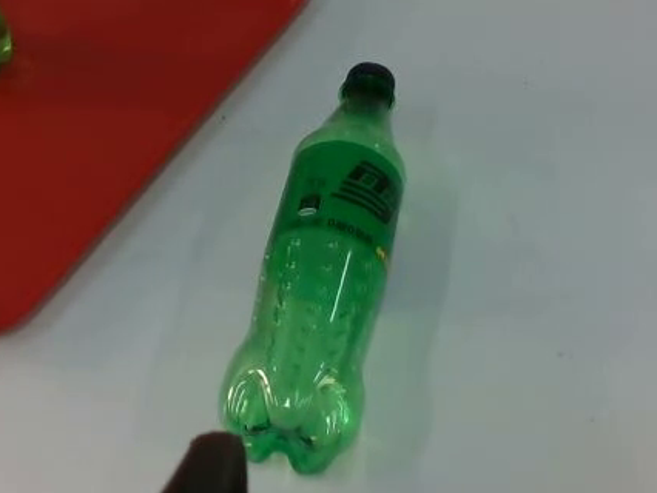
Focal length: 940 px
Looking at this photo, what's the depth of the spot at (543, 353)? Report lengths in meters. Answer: Approximately 0.463 meters.
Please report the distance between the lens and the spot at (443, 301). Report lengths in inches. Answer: Its depth is about 19.0 inches.
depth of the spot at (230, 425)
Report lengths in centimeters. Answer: The depth is 41.1 centimeters.
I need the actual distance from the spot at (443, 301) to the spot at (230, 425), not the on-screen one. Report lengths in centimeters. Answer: About 13.5 centimeters, straight-line.
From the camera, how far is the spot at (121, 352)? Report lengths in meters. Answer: It's roughly 0.465 meters from the lens.
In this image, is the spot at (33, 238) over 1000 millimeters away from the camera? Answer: Nope
